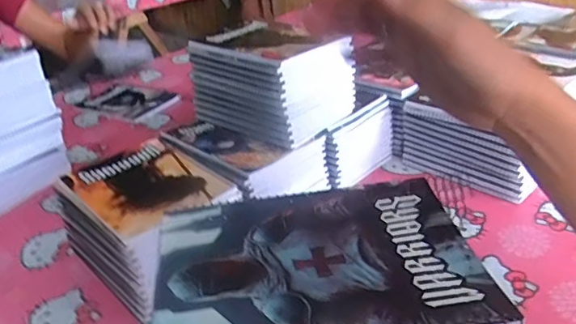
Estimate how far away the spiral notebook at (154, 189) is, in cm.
65.4
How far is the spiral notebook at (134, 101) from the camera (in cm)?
118.1
